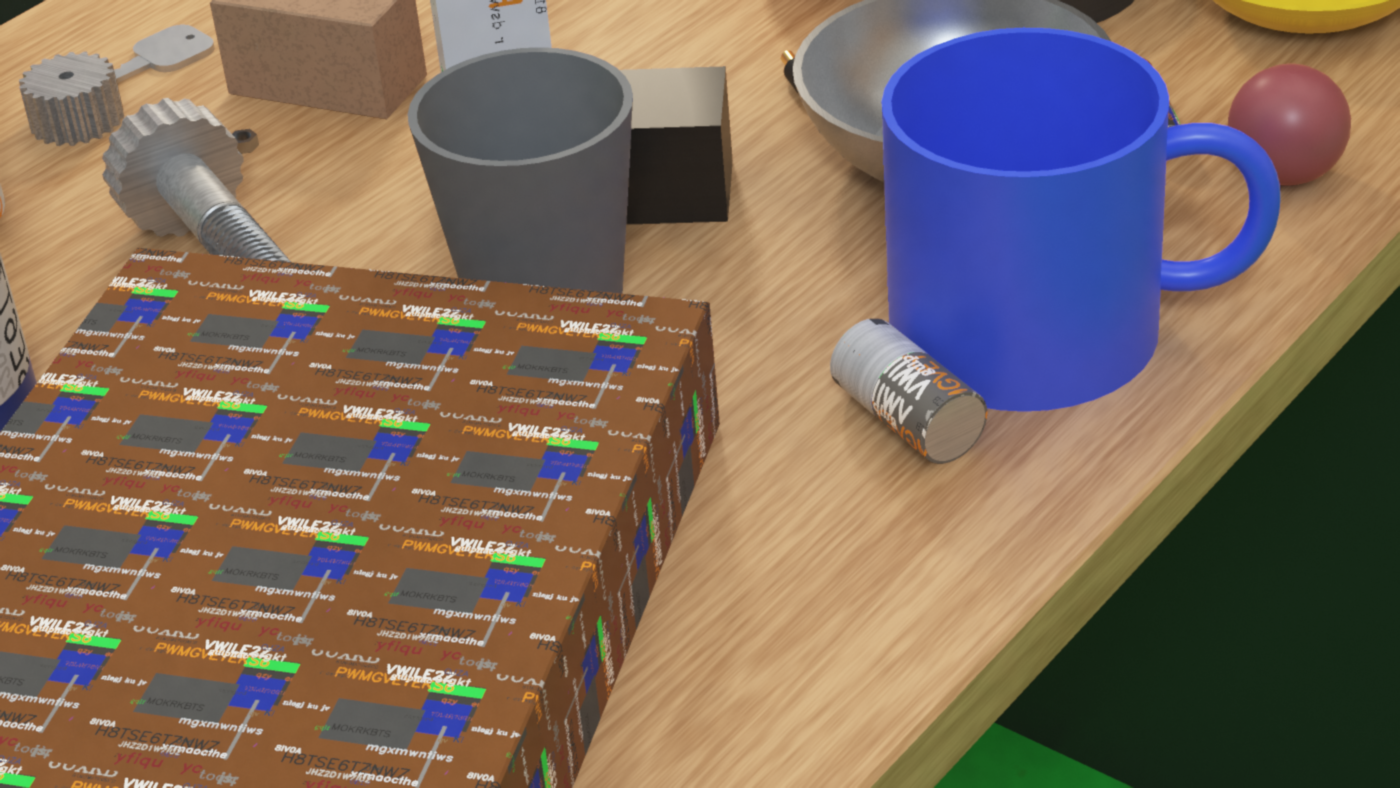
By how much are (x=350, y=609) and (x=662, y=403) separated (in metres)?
0.119

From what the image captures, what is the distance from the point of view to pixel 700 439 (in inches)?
32.45

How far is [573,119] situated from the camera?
889 millimetres

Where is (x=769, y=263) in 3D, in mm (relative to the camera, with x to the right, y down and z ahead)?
(24, -46, 919)

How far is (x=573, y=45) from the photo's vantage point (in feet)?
3.446

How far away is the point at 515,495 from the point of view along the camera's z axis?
74.8cm

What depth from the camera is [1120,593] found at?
5.055 feet

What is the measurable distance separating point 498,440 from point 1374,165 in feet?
1.182

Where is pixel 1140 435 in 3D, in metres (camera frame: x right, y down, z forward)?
(0.139, 0.013, 0.829)

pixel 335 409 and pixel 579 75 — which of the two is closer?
pixel 335 409

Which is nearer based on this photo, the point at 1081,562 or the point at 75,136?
the point at 1081,562

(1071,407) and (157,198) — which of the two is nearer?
(1071,407)

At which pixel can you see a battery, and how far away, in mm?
(908, 390), 817 mm

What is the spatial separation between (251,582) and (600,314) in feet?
0.494

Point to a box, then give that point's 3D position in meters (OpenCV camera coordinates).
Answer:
(322, 52), at (-0.145, -0.131, 1.006)

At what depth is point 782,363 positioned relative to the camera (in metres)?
0.872

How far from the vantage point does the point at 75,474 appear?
0.770 meters

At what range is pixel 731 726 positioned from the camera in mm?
739

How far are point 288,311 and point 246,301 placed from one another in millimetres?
16
